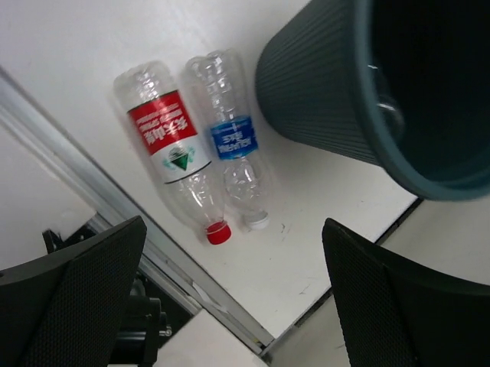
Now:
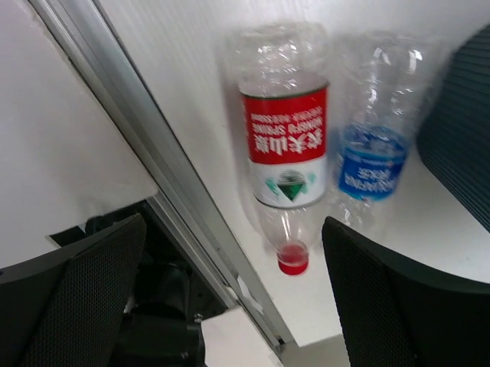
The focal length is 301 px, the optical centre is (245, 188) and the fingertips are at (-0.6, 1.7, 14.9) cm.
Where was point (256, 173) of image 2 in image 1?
[156, 162]
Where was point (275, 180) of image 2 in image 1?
[168, 159]
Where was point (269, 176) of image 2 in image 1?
[163, 158]
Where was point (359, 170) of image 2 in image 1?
[223, 139]
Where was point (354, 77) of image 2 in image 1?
[194, 84]
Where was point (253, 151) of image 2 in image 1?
[148, 148]
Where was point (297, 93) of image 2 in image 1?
[157, 96]
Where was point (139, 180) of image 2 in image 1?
[78, 207]
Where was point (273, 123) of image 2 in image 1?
[150, 119]
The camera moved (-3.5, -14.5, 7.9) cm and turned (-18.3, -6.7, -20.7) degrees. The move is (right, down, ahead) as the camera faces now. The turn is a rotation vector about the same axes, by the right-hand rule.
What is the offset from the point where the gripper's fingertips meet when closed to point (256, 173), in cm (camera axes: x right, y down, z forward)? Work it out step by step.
In image 1: (156, 162)
Lens distortion: small
Corrected for the turn = (156, 162) rotated by (18.3, 6.7, 20.7) degrees = (220, 36)
Parallax in y = 36 - 173 = -137 px
Pixels from centre = 36 - 188 = -152 px
Depth = (focal length * move down - pixels from centre * move ahead) / parallax = (301 * (-14.5) - (-152) * 7.9) / (-137) = (-4364.5 - (-1200.8)) / (-137) = -3163.7 / (-137) = 23.1 cm
Right of the camera = (x - centre x) * depth / focal length = (256 - 245) * 23.1 / 301 = 0.8 cm
Down from the camera = (y - centre y) * depth / focal length = (173 - 188) * 23.1 / 301 = -1.2 cm
From the fingertips = (right, down, depth) - fingertips = (0.8, -1.2, 23.1) - (-0.6, 1.7, 14.9) = (1.4, -2.9, 8.2) cm
Is that point where the fingertips would close? no
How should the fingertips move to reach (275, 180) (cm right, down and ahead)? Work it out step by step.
In image 1: (168, 159)
Lens distortion: small
Corrected for the turn = (168, 159) rotated by (18.3, 6.7, 20.7) degrees = (233, 37)
Parallax in y = 37 - 180 = -143 px
Pixels from centre = 37 - 188 = -151 px
Depth = (focal length * move down - pixels from centre * move ahead) / parallax = (301 * (-14.5) - (-151) * 7.9) / (-143) = (-4364.5 - (-1192.9)) / (-143) = -3171.6 / (-143) = 22.2 cm
Right of the camera = (x - centre x) * depth / focal length = (275 - 245) * 22.2 / 301 = 2.2 cm
Down from the camera = (y - centre y) * depth / focal length = (180 - 188) * 22.2 / 301 = -0.6 cm
From the fingertips = (right, down, depth) - fingertips = (2.2, -0.6, 22.2) - (-0.6, 1.7, 14.9) = (2.8, -2.3, 7.3) cm
Is that point where the fingertips would close? no
